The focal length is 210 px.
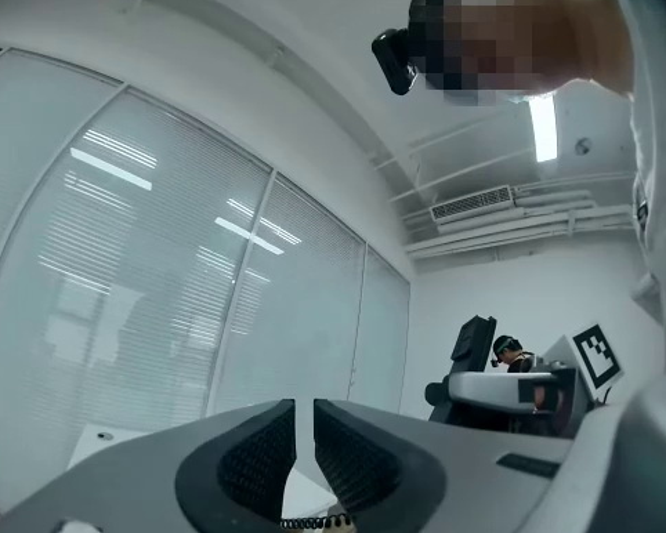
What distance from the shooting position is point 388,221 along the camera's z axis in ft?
8.184

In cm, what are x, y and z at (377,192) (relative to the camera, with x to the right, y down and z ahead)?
(52.8, -86.2, 242.8)

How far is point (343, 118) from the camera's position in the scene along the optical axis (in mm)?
2050

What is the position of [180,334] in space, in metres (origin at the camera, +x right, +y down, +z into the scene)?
(-0.674, 0.290, 0.737)

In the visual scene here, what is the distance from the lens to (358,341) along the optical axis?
64.92 inches

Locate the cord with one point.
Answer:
(312, 521)

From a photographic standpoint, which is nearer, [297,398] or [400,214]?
[297,398]

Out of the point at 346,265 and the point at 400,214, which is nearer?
the point at 346,265

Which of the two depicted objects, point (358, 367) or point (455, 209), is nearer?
point (358, 367)

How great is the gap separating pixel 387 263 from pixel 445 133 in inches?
57.88

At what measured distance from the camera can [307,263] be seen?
1409 millimetres

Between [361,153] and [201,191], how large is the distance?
194.4 centimetres

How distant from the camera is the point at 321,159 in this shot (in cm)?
175.6

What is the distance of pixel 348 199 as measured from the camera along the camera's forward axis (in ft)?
6.332

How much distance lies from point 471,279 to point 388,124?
6.402 ft

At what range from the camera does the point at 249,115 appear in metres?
1.265

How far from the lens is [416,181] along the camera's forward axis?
2271 millimetres

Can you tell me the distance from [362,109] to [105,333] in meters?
2.496
